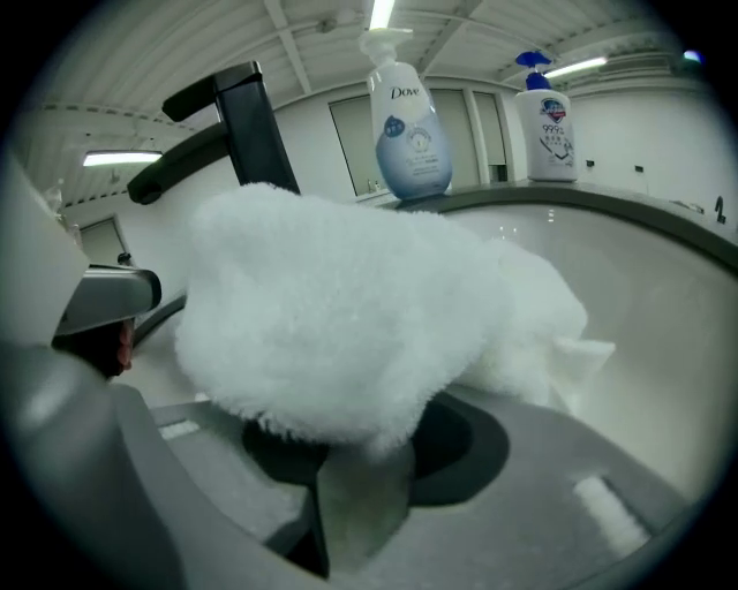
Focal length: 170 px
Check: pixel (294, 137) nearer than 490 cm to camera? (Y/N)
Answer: Y.
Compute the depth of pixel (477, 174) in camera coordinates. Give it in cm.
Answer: 288.9 cm.
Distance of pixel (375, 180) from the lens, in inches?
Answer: 109.1 in.
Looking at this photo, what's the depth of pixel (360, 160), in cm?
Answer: 257.8 cm.
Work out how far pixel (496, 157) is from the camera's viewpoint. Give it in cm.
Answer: 273.1 cm.
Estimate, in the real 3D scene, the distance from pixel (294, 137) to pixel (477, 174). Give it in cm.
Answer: 350.9 cm.
